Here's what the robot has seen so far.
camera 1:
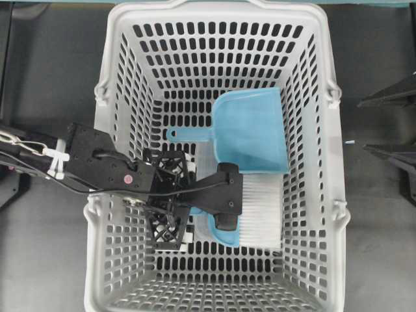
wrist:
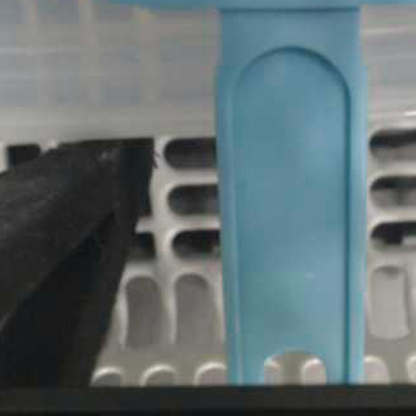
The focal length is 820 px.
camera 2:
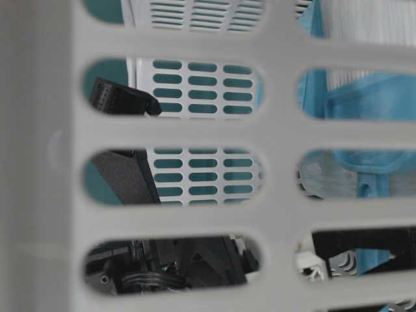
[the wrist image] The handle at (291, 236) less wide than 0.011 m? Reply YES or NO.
NO
